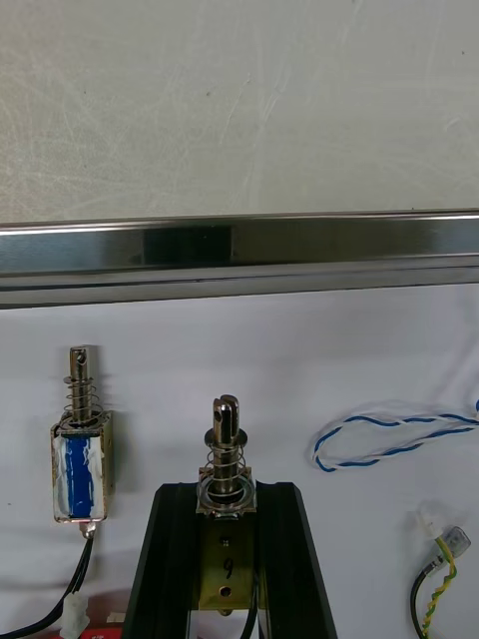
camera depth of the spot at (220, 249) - 92 mm
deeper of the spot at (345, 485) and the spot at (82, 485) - The spot at (345, 485)
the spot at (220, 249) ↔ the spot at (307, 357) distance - 58 mm
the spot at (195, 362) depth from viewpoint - 127 mm
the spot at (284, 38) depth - 111 mm
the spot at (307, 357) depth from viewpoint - 132 mm
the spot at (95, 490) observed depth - 117 mm
